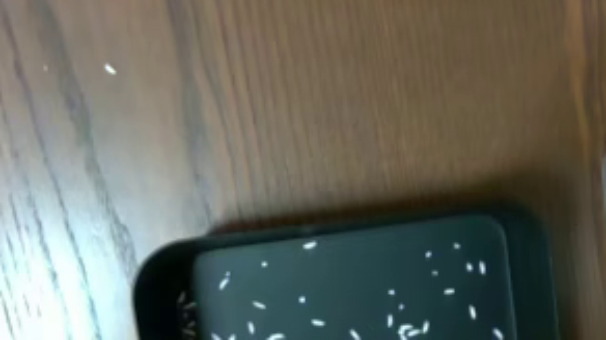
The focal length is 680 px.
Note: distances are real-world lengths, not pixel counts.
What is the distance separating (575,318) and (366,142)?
144 millimetres

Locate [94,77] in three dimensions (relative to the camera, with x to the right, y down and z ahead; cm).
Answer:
(-9.7, -4.3, 34.0)

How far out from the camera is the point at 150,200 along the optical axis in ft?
1.114

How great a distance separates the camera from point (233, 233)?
0.338m

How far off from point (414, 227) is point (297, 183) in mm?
62

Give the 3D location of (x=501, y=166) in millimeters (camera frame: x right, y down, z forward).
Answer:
(101, -2, 336)

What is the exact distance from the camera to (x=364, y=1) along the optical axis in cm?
33.8

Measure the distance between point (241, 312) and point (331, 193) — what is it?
0.240ft

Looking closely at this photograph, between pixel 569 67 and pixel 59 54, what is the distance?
0.817 ft

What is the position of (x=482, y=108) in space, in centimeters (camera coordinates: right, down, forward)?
(9.1, -3.1, 33.6)

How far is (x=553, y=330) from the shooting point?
323mm

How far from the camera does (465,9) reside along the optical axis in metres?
0.337

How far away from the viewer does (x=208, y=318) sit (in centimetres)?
33.6

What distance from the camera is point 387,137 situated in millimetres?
337

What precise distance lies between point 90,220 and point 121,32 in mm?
91

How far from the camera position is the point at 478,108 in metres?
0.336

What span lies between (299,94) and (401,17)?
0.207ft

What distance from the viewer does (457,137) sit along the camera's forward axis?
33.6 cm
